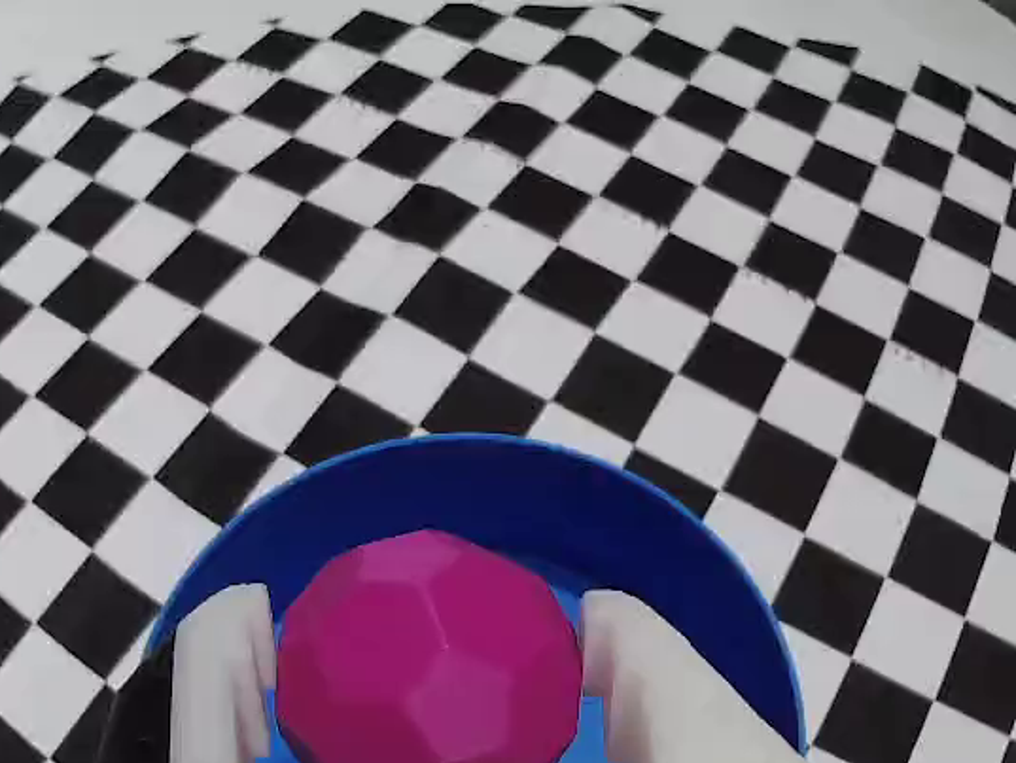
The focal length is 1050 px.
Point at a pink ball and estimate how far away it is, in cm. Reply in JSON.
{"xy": [430, 673], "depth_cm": 11.0}
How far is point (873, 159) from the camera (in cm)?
26.5
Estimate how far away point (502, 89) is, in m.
0.273
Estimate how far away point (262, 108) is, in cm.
26.9
